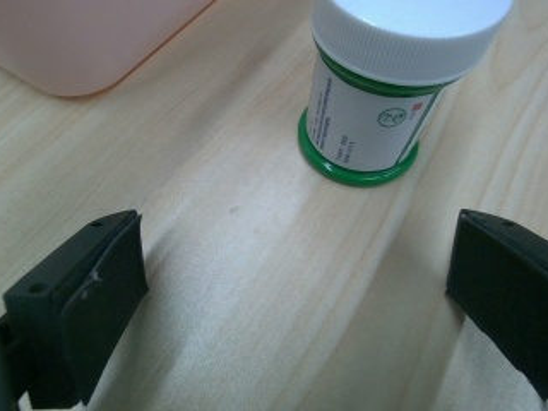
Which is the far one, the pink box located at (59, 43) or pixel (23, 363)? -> the pink box located at (59, 43)
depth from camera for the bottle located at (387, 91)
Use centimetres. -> 8.4 cm
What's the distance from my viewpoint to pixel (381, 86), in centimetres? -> 8.3 cm
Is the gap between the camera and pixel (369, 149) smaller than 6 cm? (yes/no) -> no
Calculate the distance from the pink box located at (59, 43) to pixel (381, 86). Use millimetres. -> 96 mm
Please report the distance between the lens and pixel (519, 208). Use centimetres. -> 11.7 cm
